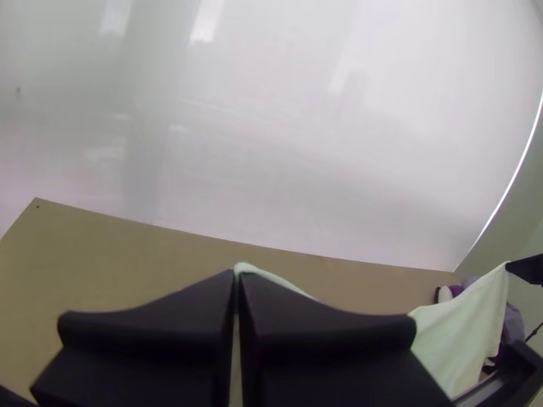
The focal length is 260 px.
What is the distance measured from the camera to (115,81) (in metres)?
0.39

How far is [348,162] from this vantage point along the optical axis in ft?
1.92

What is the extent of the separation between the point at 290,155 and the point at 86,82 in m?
0.46

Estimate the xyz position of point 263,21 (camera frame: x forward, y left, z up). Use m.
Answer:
(0.394, 0.002, 0.334)

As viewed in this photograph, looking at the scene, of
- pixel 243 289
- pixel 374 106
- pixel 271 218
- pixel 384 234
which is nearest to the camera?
pixel 243 289

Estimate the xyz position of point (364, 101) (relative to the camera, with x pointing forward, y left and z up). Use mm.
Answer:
(513, -208, 220)

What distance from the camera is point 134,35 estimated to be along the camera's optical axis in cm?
35.5

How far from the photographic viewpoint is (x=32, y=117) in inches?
14.53

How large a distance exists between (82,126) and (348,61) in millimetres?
565

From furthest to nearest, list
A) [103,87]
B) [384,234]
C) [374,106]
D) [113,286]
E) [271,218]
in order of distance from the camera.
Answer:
[384,234] > [271,218] > [374,106] > [103,87] > [113,286]

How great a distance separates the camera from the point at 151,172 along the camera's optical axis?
0.51 metres

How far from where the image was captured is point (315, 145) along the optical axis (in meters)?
0.55

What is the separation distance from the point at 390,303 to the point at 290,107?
0.47 metres

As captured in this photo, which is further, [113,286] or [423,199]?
[423,199]

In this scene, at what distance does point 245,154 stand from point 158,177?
19.1 cm

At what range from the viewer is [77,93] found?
1.242 feet

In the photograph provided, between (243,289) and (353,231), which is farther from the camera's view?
(353,231)

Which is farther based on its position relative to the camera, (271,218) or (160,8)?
(271,218)

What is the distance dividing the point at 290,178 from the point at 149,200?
0.32 meters

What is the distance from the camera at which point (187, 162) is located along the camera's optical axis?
510 millimetres

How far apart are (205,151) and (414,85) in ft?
1.68

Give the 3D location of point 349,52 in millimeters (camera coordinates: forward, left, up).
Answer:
(450, -169, 305)

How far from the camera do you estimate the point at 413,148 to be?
59.9 centimetres
